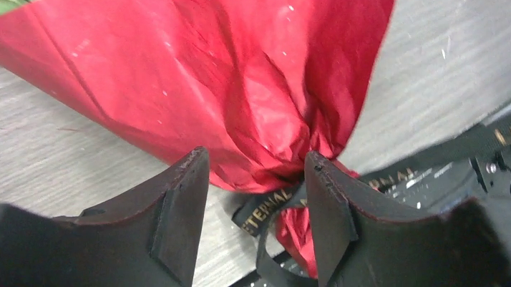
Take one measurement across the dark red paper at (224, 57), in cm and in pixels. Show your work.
Actual size ≈ 22.3 cm
Edge pixels: (10, 12), (366, 87)
Size in pixels = sqrt((366 - 10)^2 + (87 - 12)^2) = 364 px
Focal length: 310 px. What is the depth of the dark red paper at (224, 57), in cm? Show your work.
Distance from the camera = focal length * actual size / size in pixels = 310 * 22.3 / 364 = 19.0 cm
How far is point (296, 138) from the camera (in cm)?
25.0
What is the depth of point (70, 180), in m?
0.239
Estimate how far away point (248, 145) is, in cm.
21.5
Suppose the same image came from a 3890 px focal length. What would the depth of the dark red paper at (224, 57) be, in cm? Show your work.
Distance from the camera = focal length * actual size / size in pixels = 3890 * 22.3 / 364 = 238.3 cm
